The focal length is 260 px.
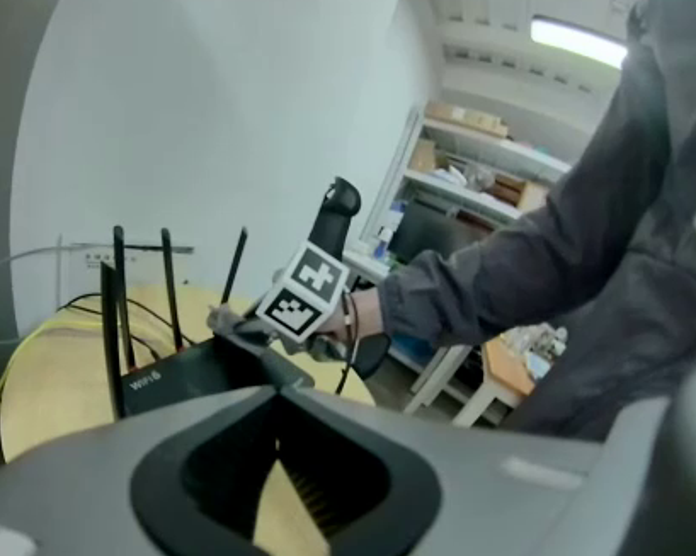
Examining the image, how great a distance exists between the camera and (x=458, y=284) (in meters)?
0.284

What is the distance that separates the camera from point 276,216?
77.6 centimetres

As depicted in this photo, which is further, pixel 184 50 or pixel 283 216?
pixel 283 216

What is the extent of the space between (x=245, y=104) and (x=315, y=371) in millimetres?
611

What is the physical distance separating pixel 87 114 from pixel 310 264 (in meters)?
0.442

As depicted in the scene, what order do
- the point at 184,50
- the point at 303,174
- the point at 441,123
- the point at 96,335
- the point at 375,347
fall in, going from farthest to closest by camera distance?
the point at 441,123 > the point at 375,347 > the point at 303,174 > the point at 184,50 > the point at 96,335

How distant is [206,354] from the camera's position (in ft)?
1.049

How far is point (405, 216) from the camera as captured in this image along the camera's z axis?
66.86 inches

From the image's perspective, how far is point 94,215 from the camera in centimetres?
31.1

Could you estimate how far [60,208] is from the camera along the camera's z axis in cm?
25.0

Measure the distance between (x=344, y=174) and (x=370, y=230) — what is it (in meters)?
0.720

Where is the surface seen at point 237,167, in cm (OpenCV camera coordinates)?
(-26.0, -27.6, 55.7)

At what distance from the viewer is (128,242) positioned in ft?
1.293

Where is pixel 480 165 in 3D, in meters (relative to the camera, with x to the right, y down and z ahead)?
(1.224, -0.971, 2.201)

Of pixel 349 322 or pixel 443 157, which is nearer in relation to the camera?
pixel 349 322

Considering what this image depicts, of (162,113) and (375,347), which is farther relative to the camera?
(375,347)

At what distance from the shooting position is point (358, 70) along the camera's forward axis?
2.535 ft

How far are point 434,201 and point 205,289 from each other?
2.322 metres

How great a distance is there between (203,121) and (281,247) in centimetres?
50.5

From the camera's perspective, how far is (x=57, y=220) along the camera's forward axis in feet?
0.824

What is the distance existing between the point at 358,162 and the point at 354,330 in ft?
4.454

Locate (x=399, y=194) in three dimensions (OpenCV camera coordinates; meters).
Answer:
(0.425, -0.661, 2.069)

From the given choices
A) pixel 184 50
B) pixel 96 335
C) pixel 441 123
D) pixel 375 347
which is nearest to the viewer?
pixel 96 335
